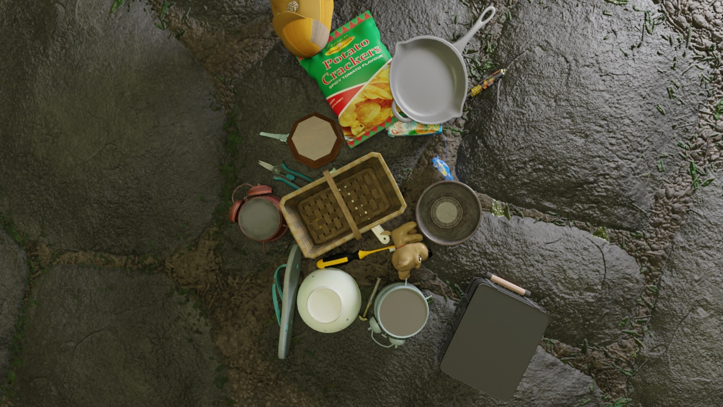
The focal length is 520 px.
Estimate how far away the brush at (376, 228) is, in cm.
121.9
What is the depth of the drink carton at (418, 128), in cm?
119.0
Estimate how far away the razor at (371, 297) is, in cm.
120.9
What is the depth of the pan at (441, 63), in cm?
115.8
